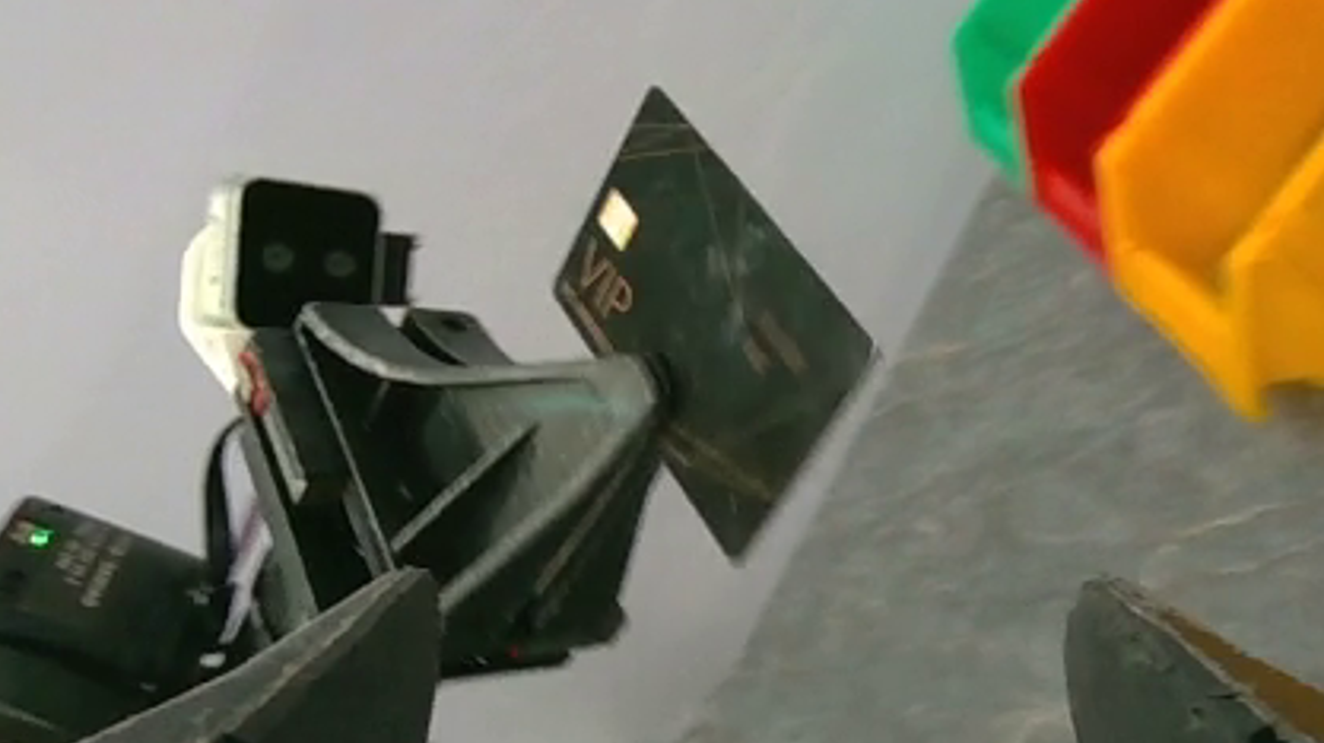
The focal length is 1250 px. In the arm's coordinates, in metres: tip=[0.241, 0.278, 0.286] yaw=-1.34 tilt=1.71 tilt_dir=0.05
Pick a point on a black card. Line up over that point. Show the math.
Black card: at (725, 325)
Spot straight below the gripper: below the picture
Offset right in the picture ≈ -0.019 m
Offset up in the picture ≈ 0.096 m
Picture right, in the arm's axes = (cos(yaw), sin(yaw)) = (cos(-1.34), sin(-1.34)) = (0.229, -0.973)
Picture up, in the arm's axes = (-sin(yaw), cos(yaw)) = (0.973, 0.229)
Move = offset right × picture right + offset up × picture up = -0.019 × (0.229, -0.973) + 0.096 × (0.973, 0.229) = (0.089, 0.040) m
Target = tip + move = (0.241, 0.278) + (0.089, 0.040) = (0.330, 0.318) m
Length of the move = √(0.089² + 0.040²) = 0.098 m
Lined up before moving (within 0.02 m)? 0.098 ≥ 0.02, so no
